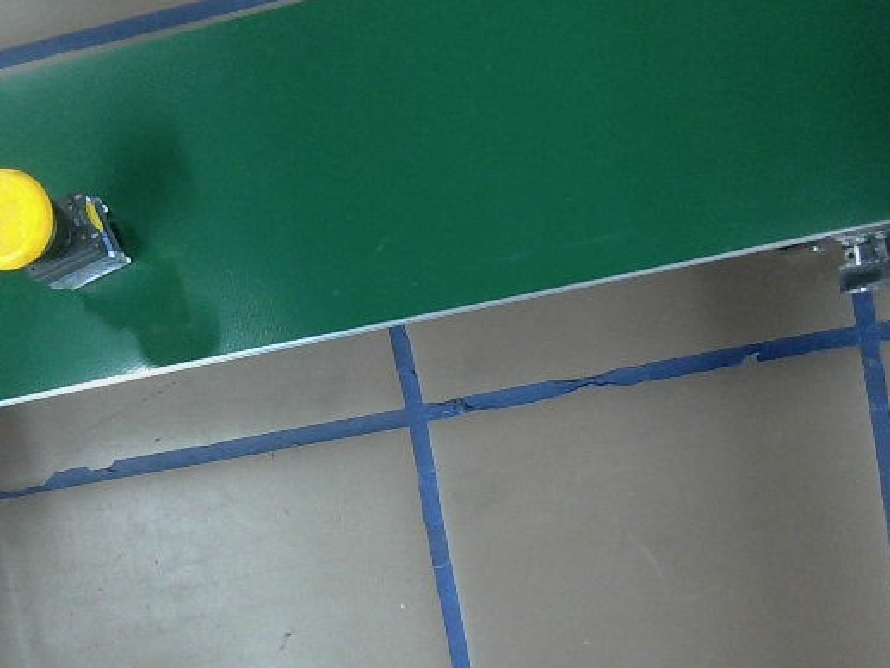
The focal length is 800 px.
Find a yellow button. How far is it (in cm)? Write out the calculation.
Position in the image: (2, 210)
Endpoints: (5, 169), (5, 269)
Span in pixels = 269 - 169 = 100 px
Actual span ≈ 3.7 cm
Distance from the camera = focal length * actual span / span in pixels = 800 * 3.7 / 100 = 29.6 cm
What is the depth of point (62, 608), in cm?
46.9
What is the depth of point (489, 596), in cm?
44.5
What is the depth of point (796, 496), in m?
0.42
